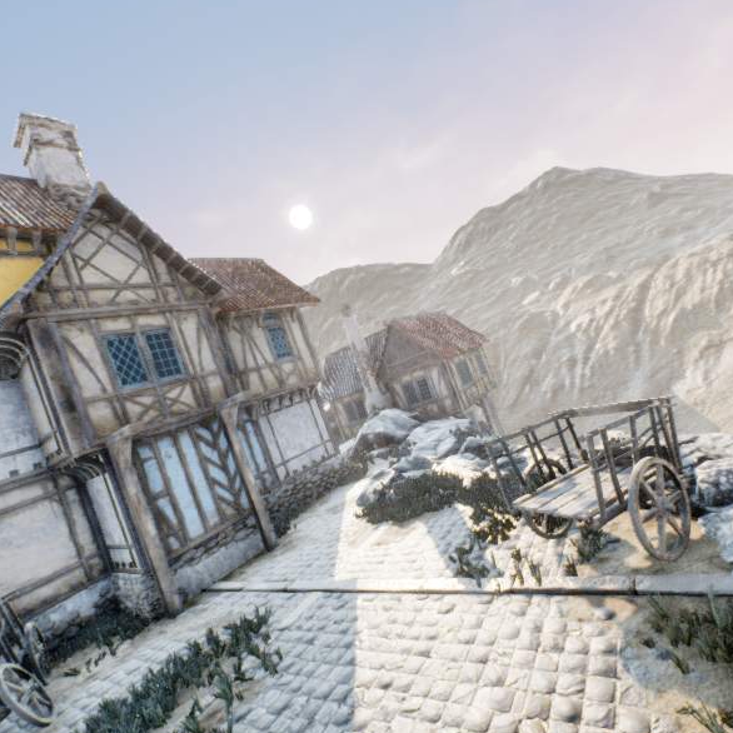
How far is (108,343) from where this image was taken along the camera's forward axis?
9.59 metres

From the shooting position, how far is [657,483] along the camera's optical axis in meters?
4.85

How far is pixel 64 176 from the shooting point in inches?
516

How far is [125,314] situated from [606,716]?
11189mm

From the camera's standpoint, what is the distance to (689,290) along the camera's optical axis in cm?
4116

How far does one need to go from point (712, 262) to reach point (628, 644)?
5381 centimetres

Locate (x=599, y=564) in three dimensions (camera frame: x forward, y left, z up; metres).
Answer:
(5.09, -3.03, -2.57)

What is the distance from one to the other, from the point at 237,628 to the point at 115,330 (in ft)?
23.4

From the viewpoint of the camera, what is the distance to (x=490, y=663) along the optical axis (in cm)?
421

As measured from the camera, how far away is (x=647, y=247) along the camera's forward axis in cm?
6142

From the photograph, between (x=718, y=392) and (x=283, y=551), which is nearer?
(x=283, y=551)

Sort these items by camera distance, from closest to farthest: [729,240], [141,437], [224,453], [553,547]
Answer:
[553,547] → [141,437] → [224,453] → [729,240]

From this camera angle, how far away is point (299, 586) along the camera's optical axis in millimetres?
7704

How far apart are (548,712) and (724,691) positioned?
137 cm

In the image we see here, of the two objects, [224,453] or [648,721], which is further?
[224,453]

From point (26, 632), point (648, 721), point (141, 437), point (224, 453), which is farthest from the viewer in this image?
point (224, 453)

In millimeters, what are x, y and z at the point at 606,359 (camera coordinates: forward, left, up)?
(41090, -25076, 686)

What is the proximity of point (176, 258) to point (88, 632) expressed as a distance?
9107mm

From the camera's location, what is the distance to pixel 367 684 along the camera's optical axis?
4597 millimetres

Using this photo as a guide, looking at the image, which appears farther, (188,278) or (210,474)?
(188,278)

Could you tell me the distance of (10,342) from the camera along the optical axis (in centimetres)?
907

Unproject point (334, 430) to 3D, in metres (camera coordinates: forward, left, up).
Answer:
(28.70, 2.24, -4.63)

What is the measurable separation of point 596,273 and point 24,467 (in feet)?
231
